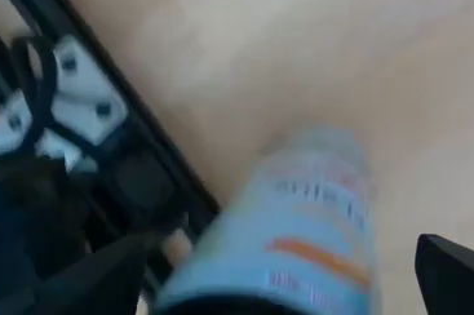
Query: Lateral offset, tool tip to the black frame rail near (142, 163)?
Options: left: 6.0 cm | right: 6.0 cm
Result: left: 6.0 cm
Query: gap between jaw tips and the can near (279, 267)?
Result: 1.3 cm.
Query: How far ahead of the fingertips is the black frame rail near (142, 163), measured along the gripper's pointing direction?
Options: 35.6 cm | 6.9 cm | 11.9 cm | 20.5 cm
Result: 11.9 cm
